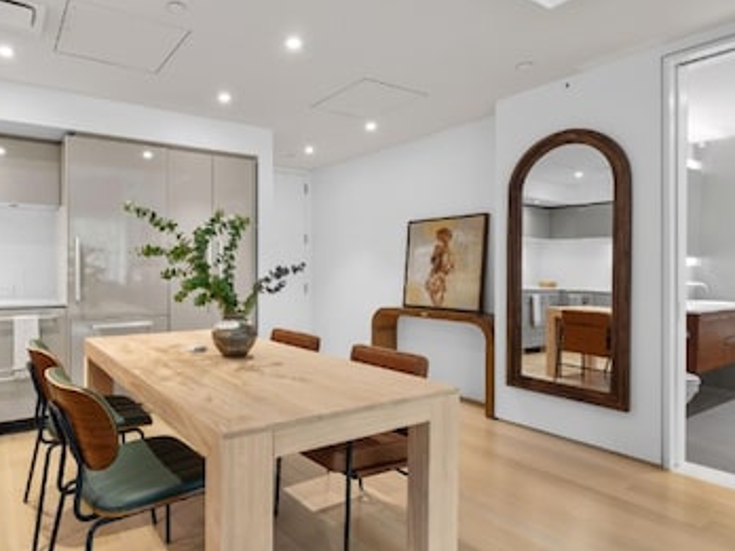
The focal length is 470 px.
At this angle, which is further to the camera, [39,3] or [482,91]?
[482,91]

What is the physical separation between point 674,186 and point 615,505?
1828 millimetres

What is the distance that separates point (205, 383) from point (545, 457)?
253 centimetres

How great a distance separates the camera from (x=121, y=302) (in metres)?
3.21

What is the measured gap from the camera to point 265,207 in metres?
4.17

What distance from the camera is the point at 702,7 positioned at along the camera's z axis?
9.56 feet

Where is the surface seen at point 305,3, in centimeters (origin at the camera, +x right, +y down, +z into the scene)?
(-35, -135, 234)

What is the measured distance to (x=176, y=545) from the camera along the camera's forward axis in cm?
188

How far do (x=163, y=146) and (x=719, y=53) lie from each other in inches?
137

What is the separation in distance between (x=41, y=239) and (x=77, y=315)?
2.93 feet

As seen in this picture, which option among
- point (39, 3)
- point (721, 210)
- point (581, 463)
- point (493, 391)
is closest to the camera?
point (39, 3)

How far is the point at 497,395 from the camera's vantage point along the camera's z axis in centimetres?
410

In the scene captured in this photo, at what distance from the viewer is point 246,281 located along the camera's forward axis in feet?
13.2

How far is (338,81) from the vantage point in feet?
11.0

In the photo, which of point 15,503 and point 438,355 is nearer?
point 15,503

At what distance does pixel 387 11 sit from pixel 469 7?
405 millimetres

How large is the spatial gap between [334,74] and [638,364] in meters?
2.64

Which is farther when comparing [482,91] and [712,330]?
[712,330]

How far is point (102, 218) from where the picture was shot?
3.13 m

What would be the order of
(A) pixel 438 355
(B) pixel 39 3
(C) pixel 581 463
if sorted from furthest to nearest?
(A) pixel 438 355 > (C) pixel 581 463 > (B) pixel 39 3

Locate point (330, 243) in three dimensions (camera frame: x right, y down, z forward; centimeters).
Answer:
(-58, -39, 592)

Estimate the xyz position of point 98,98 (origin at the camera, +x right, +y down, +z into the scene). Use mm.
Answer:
(-2024, -1331, 3115)

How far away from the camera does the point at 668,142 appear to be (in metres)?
3.32
